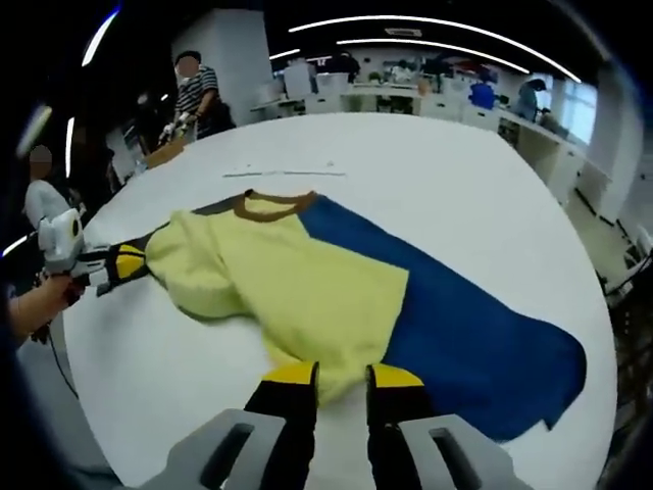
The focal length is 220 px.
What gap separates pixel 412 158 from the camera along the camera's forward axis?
35.2 cm

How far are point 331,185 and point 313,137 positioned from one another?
0.925ft

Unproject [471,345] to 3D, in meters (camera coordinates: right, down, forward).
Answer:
(0.102, 0.063, 0.133)

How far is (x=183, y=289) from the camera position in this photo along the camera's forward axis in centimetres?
17.9

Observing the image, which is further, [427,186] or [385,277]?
[427,186]

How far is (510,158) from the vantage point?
364mm

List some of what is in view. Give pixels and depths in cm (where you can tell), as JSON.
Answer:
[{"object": "yellow hem", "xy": [336, 342], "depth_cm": 13.0}, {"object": "striped shirt", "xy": [194, 98]}, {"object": "white strip", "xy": [286, 172], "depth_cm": 36.2}]

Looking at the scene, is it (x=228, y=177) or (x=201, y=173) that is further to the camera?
(x=201, y=173)

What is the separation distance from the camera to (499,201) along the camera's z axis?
0.823 feet

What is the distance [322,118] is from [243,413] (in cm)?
81.0

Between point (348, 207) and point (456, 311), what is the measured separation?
6.94 inches

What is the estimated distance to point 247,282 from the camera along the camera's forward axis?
163mm

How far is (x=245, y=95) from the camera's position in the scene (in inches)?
73.34

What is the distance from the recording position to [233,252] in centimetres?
18.5

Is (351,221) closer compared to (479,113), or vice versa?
(351,221)

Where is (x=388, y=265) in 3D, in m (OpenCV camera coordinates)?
(0.042, 0.003, 0.176)

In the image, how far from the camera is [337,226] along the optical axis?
0.237 metres

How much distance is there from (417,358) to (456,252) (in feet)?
0.401
